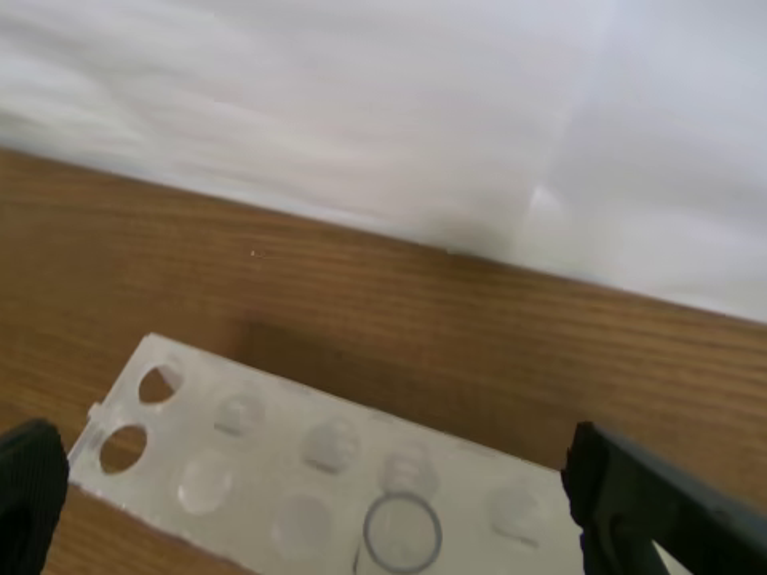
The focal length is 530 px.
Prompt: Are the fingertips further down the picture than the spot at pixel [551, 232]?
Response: yes

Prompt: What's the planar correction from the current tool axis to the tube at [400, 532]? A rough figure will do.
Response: right by 0.02 metres; down by 0.06 metres

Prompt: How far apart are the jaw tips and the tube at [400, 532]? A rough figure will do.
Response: 0.07 metres

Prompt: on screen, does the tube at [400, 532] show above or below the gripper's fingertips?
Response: below

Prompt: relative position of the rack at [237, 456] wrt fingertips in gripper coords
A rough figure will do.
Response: left by 0.02 metres; down by 0.05 metres; forward by 0.05 metres

